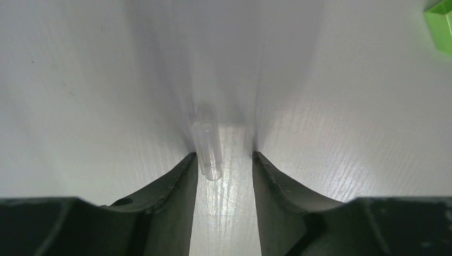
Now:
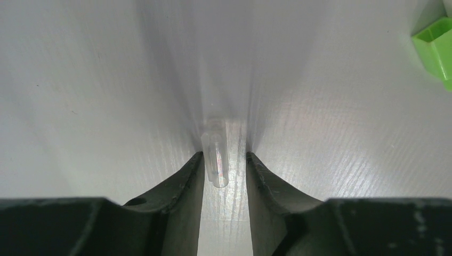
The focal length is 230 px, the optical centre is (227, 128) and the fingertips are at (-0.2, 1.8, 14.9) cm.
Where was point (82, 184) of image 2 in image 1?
[73, 188]
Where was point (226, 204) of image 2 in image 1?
[220, 198]
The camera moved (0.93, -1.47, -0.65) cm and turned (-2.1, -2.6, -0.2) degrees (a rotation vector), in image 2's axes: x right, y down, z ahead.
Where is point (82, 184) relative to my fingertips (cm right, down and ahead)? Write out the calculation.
Match in image 1: (73, 188)
Lens distortion: small
Without the rotation = (73, 188) rotated by (2.1, 2.6, 0.2) degrees = (89, 177)
Shift in x = 89 − 82 = 7 px, too small to triangulate
Estimated depth ≈ 17.2 cm
Right of the camera ≈ -11.0 cm
Down from the camera ≈ 4.2 cm
Offset = (right, down, depth) − fingertips = (-11.0, 4.2, 17.2) − (-0.2, 1.8, 14.9) = (-10.8, 2.4, 2.3) cm
Between the fingers? no
